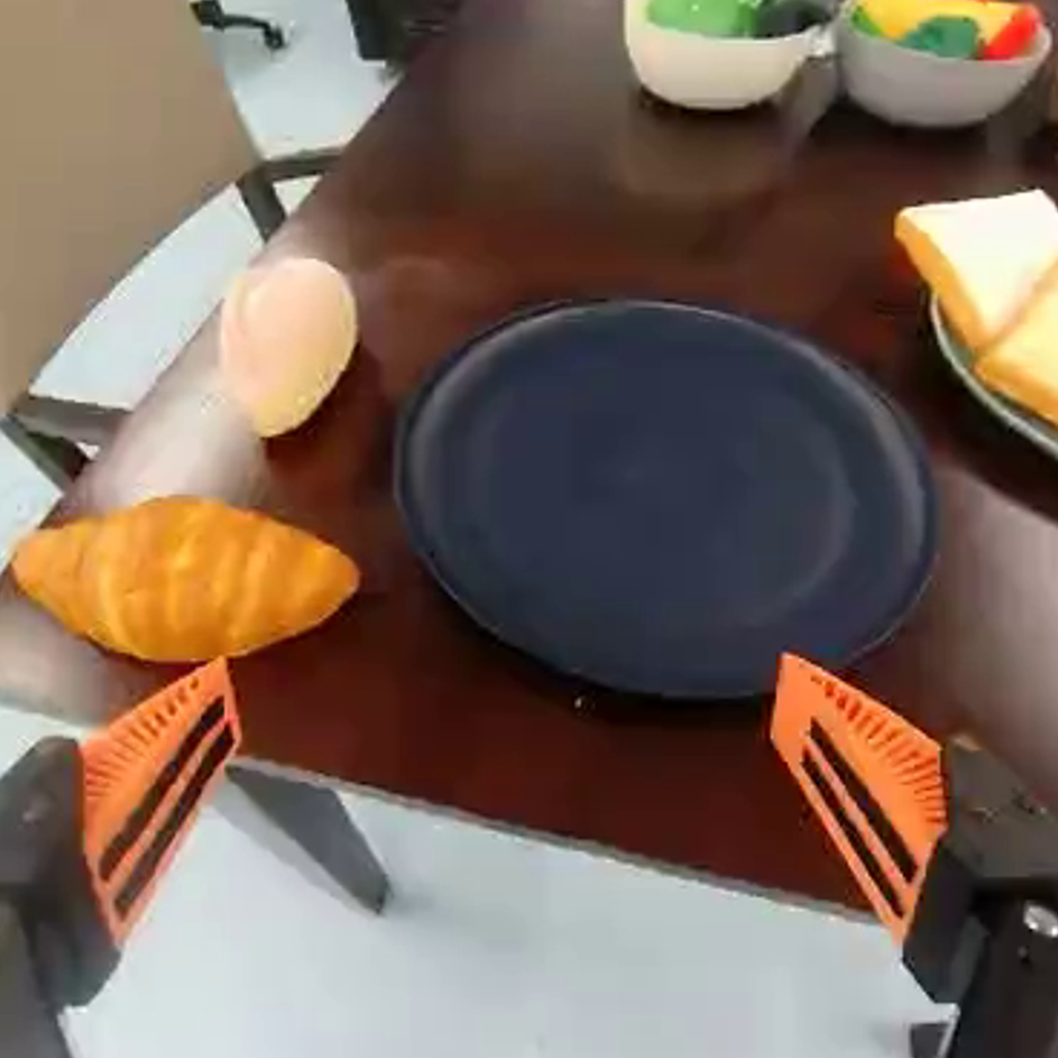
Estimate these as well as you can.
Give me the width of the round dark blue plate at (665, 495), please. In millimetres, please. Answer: 246 millimetres
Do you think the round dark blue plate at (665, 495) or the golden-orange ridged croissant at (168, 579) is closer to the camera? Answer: the golden-orange ridged croissant
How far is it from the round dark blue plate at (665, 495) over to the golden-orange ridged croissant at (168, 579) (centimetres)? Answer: 22.1 centimetres
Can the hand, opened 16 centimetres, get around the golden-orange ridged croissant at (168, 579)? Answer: yep
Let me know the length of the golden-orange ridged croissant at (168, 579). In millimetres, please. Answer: 139 millimetres
